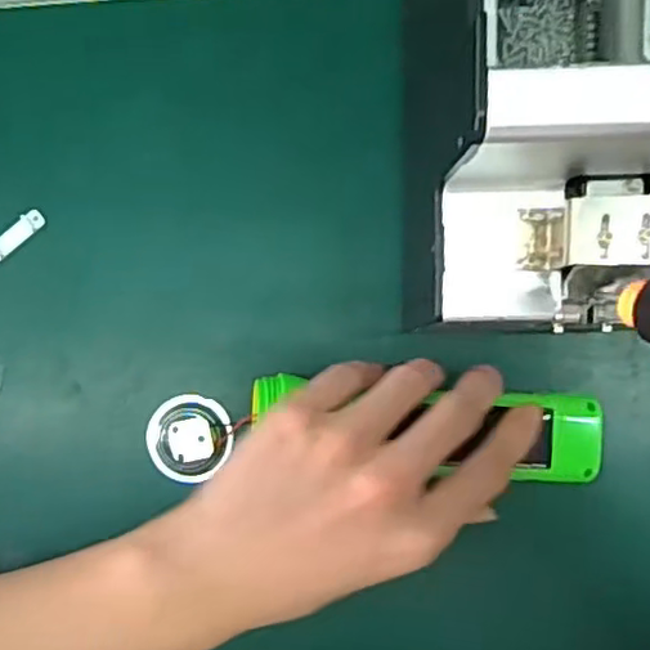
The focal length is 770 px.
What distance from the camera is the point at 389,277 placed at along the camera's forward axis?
1.345 ft

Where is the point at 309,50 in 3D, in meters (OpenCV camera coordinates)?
(-0.010, -0.132, 0.395)

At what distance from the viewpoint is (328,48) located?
1.293 feet

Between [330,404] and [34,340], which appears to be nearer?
[330,404]

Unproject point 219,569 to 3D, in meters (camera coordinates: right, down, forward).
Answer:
(-0.042, 0.097, 0.297)

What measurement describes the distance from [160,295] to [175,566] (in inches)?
5.98

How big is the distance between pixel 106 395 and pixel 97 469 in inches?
1.52

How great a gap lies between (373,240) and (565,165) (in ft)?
0.340

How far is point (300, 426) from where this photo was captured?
0.312m

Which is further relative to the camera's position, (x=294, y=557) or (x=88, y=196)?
(x=88, y=196)

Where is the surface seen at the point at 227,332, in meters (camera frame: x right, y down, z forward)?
(-0.052, 0.004, 0.401)

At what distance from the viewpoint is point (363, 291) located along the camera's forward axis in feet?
1.339

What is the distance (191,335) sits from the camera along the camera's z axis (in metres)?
0.398

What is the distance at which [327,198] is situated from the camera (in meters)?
0.401

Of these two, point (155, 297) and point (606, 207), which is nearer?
point (606, 207)

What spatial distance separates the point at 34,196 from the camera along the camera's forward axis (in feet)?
1.311

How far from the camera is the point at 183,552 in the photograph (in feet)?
0.986

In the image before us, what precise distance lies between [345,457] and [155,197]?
0.178 meters

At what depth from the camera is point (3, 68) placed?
39.8cm

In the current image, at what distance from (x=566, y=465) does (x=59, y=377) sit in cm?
25.4

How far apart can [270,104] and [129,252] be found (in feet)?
0.336
